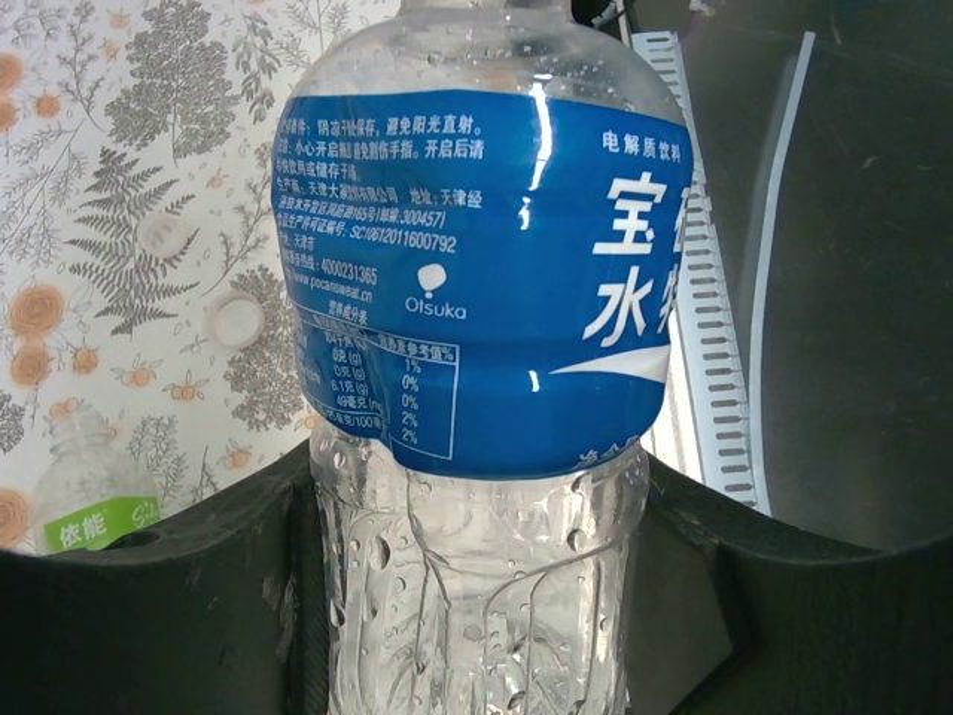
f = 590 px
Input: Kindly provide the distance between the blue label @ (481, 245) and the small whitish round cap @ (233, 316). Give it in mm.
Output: The distance from the blue label @ (481, 245) to the small whitish round cap @ (233, 316) is 393 mm.
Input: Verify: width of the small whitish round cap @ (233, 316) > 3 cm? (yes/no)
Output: yes
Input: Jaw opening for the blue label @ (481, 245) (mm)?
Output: The span of the blue label @ (481, 245) from edge to edge is 53 mm.
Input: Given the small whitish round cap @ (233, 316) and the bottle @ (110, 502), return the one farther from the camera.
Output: When the small whitish round cap @ (233, 316) and the bottle @ (110, 502) are compared by camera distance, the farther is the small whitish round cap.
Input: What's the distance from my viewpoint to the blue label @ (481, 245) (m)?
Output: Relative to the camera, the blue label @ (481, 245) sits at a depth of 0.064 m.
